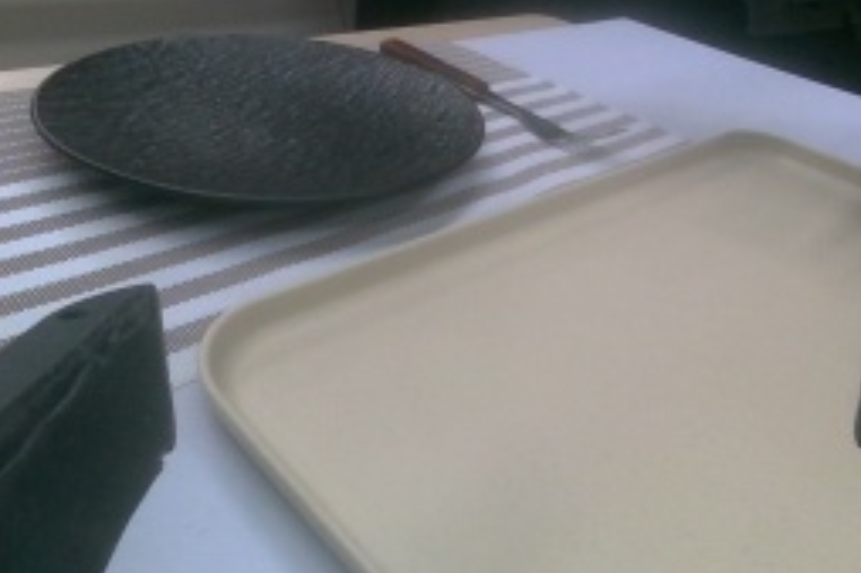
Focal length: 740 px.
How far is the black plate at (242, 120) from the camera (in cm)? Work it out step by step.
Actual size ≈ 20.3 cm
Opposite edges: (35, 118), (479, 118)
Size in the image = 479 - 35 = 444 px
Depth = focal length * actual size / size in the image = 740 * 20.3 / 444 = 33.8 cm
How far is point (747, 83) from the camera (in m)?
0.581
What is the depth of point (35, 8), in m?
1.381
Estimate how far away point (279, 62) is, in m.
0.427
